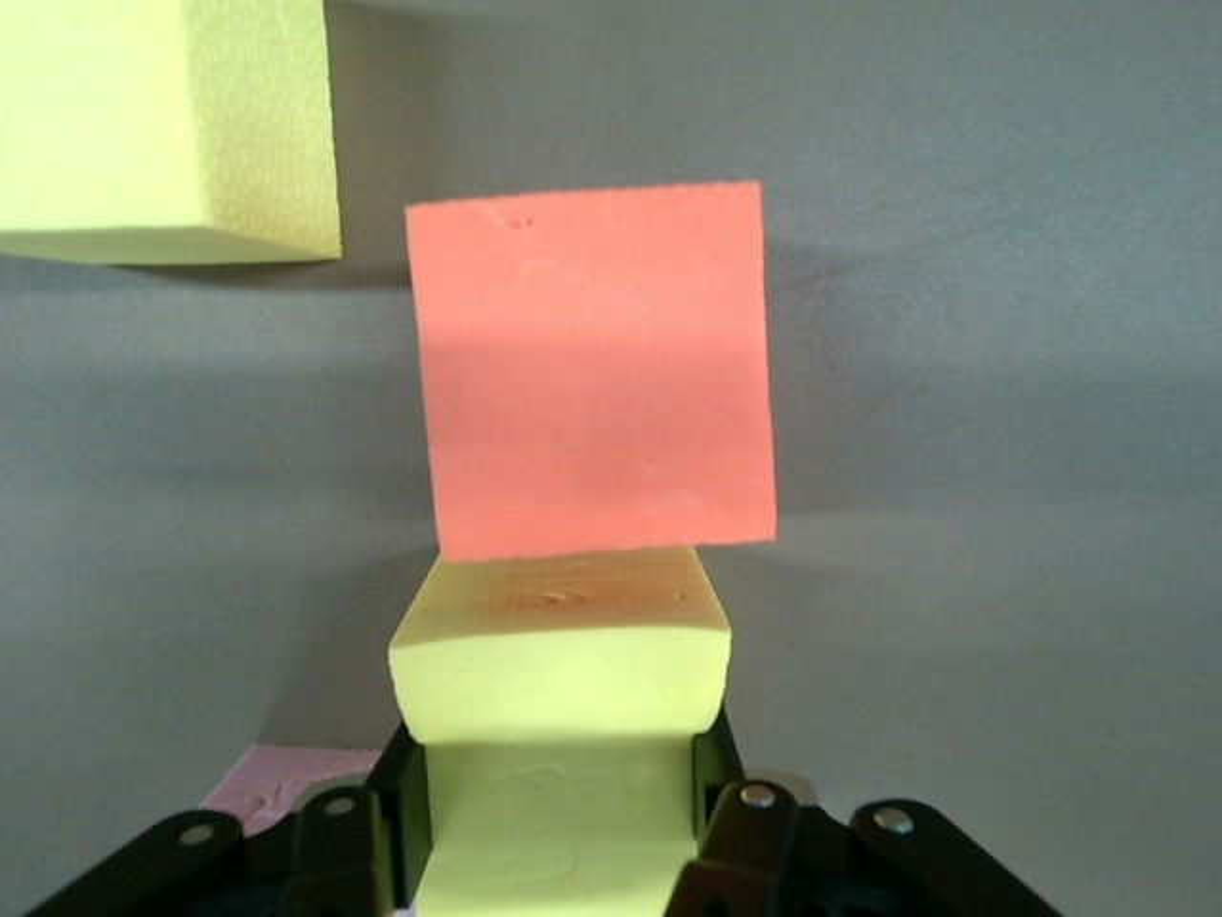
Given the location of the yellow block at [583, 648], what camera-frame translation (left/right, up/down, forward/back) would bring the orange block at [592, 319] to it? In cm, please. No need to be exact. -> left: 0; down: 6; forward: 0
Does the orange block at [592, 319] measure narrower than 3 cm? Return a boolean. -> False
